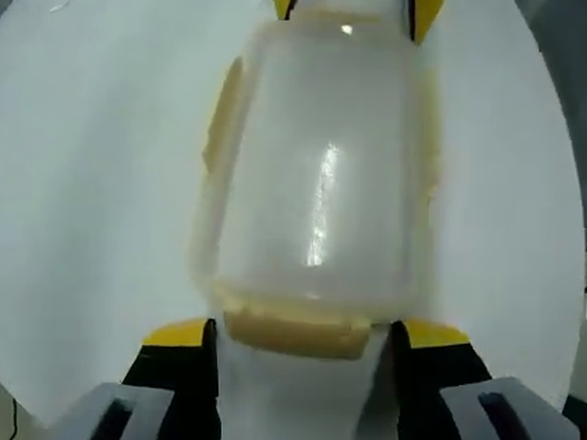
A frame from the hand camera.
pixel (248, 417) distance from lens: 0.120 meters
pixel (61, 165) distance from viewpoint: 0.162 meters
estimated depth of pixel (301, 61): 0.161 meters
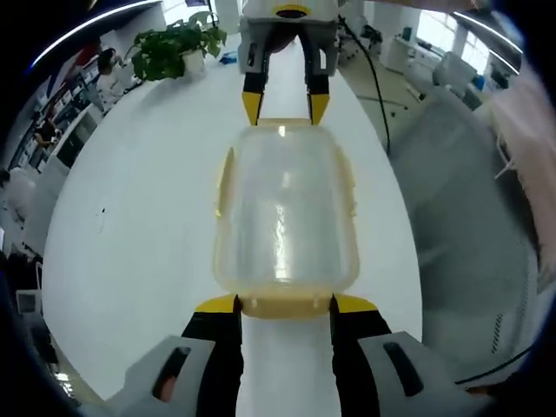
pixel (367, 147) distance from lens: 0.297 meters
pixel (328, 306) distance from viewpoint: 0.104 meters
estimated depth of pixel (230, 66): 0.529 meters
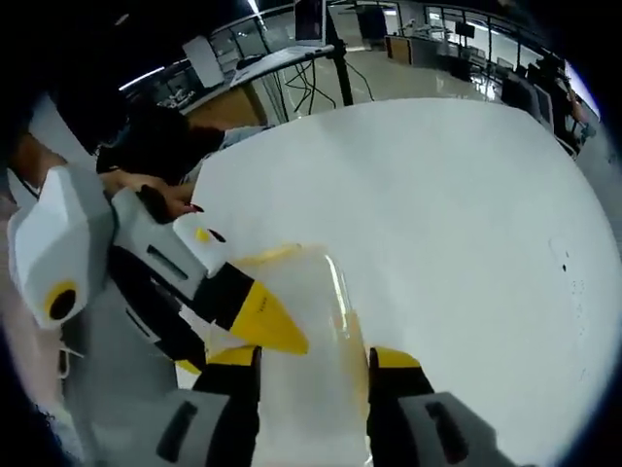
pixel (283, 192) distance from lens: 0.292 meters
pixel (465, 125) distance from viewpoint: 0.291 meters
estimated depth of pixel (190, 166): 0.722 meters
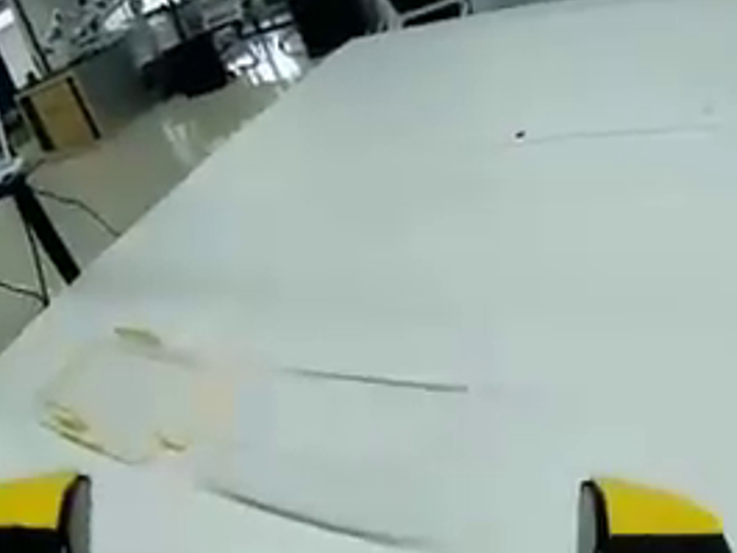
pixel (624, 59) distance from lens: 0.697 meters
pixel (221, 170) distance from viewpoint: 0.823 meters
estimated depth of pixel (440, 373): 0.378 meters
